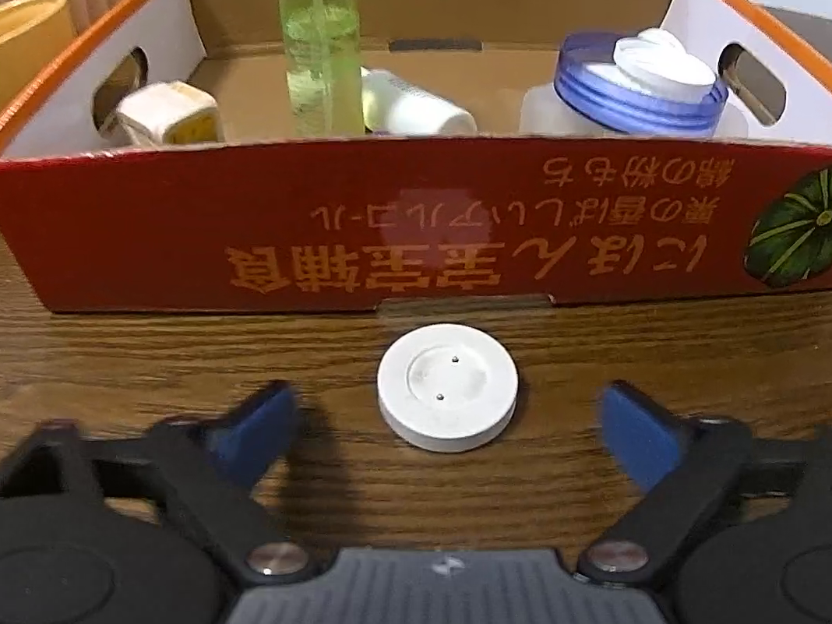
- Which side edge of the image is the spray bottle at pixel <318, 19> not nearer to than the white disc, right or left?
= right
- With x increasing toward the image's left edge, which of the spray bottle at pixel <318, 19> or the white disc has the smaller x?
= the white disc
